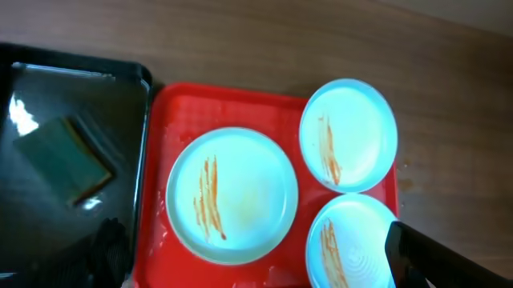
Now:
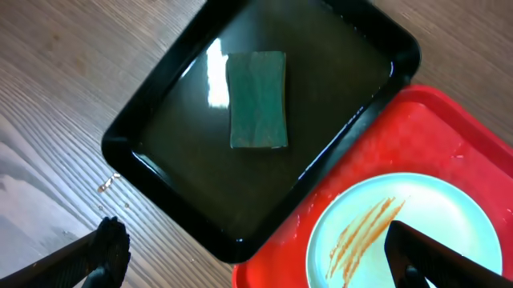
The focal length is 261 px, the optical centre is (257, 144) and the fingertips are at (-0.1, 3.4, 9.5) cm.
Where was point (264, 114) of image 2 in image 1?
[72, 164]
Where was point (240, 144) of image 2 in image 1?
[68, 195]
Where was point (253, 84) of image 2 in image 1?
[49, 149]
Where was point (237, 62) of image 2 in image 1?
[25, 142]
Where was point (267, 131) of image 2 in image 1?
[83, 173]
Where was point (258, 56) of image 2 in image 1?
[40, 128]
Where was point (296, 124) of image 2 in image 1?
[108, 154]
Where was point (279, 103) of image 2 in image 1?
[77, 150]
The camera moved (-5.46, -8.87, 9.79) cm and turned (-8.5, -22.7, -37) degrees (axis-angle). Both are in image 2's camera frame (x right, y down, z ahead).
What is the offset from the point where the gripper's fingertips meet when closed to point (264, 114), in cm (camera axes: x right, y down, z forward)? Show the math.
In image 1: (72, 164)
Lens distortion: small
With the camera's turn undone = (72, 164) rotated by (8.5, 22.7, 37) degrees = (222, 57)
Parallax in y = 57 - 114 = -57 px
Pixels from centre = 57 - 144 = -87 px
Depth = (focal length * move down - pixels from centre * move ahead) / parallax = (261 * (-8.87) - (-87) * 9.79) / (-57) = (-2315.07 - (-851.73)) / (-57) = -1463.34 / (-57) = 25.7 cm
Right of the camera = (x - centre x) * depth / focal length = (264 - 257) * 25.7 / 261 = 0.7 cm
Down from the camera = (y - centre y) * depth / focal length = (114 - 144) * 25.7 / 261 = -3.0 cm
From the fingertips = (right, down, depth) - fingertips = (0.7, -3.0, 25.7) - (-0.1, 3.4, 9.5) = (0.8, -6.4, 16.2) cm
Would the fingertips close on that exact spot? no
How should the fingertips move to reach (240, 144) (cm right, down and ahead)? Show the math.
In image 1: (68, 195)
Lens distortion: small
With the camera's turn undone = (68, 195) rotated by (8.5, 22.7, 37) degrees = (206, 78)
Parallax in y = 78 - 144 = -66 px
Pixels from centre = 78 - 144 = -66 px
Depth = (focal length * move down - pixels from centre * move ahead) / parallax = (261 * (-8.87) - (-66) * 9.79) / (-66) = (-2315.07 - (-646.14)) / (-66) = -1668.93 / (-66) = 25.3 cm
Right of the camera = (x - centre x) * depth / focal length = (240 - 257) * 25.3 / 261 = -1.6 cm
Down from the camera = (y - centre y) * depth / focal length = (144 - 144) * 25.3 / 261 = 0.0 cm
From the fingertips = (right, down, depth) - fingertips = (-1.6, 0.0, 25.3) - (-0.1, 3.4, 9.5) = (-1.5, -3.4, 15.8) cm
Would the fingertips close on that exact spot? no
